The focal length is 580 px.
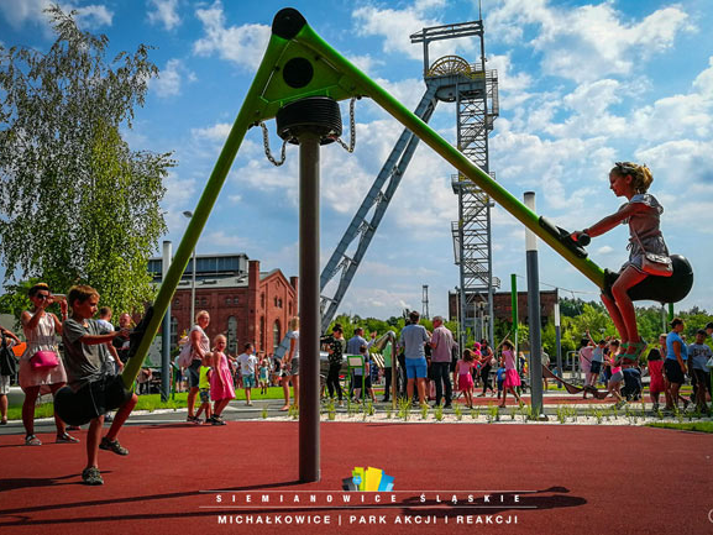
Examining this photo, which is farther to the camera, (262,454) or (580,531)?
(262,454)

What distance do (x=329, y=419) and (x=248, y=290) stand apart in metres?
56.3

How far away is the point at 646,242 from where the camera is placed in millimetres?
4140

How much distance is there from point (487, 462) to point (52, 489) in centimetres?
390

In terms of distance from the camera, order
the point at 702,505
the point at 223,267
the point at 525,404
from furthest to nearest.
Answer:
the point at 223,267 > the point at 525,404 > the point at 702,505

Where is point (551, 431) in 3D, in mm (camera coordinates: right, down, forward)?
(2850, 2399, 8461)

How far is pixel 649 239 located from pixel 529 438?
4.36 metres

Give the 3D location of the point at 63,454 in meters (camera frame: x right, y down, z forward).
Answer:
(-3.36, 2.14, 6.61)

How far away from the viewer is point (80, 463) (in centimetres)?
593

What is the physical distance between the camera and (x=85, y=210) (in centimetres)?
2160

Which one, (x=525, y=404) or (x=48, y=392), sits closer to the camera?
(x=48, y=392)

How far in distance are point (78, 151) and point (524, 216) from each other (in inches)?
848

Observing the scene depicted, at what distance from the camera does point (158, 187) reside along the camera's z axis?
2368cm

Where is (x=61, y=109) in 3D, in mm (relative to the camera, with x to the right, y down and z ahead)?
(-11296, -6049, 22064)

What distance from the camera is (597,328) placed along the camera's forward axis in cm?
7367

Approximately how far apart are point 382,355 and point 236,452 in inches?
473

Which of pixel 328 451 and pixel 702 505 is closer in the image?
pixel 702 505

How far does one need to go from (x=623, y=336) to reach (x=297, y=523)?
2712mm

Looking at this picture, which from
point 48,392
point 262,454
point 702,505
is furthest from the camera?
point 48,392

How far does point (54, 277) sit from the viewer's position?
21580 millimetres

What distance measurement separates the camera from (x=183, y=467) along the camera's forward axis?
5585 mm

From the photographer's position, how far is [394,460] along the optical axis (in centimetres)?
587

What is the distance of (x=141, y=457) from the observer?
621 centimetres
